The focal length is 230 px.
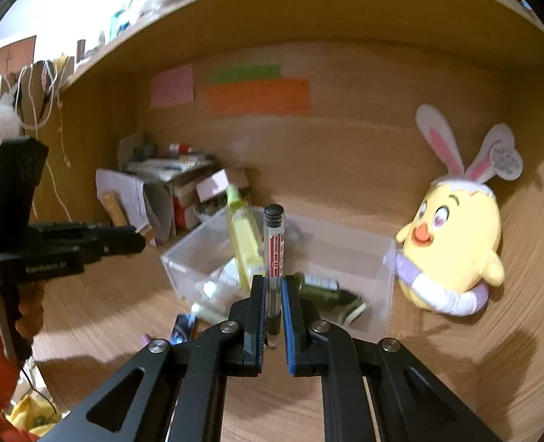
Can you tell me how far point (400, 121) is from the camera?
10.87 inches

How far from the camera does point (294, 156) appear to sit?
0.38 m

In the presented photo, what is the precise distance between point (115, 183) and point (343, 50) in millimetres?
480

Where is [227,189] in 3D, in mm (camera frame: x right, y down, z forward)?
(-73, -52, 365)

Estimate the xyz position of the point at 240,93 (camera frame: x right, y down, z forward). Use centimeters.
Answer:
(-5.6, -22.9, 35.9)

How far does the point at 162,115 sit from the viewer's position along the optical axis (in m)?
0.45

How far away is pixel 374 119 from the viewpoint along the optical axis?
0.961 ft

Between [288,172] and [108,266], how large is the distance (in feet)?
1.25

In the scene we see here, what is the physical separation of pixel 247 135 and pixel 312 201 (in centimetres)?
16.9

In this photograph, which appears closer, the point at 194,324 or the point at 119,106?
the point at 194,324

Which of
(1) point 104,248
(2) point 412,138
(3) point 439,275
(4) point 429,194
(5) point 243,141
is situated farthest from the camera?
(5) point 243,141

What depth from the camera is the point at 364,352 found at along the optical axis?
0.06 meters

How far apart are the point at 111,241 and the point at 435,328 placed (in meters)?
0.38

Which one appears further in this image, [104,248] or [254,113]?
[254,113]

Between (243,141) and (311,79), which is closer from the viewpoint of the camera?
(311,79)

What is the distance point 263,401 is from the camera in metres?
0.17

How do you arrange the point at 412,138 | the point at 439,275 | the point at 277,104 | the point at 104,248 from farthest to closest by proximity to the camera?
1. the point at 277,104
2. the point at 412,138
3. the point at 439,275
4. the point at 104,248

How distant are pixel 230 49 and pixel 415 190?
40.1cm

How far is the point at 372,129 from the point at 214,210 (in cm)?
29.3

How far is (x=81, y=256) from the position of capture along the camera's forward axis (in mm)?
116

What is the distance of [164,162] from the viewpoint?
385mm

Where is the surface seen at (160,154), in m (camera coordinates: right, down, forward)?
(-0.276, -0.168, 0.498)

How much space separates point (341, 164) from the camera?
351mm
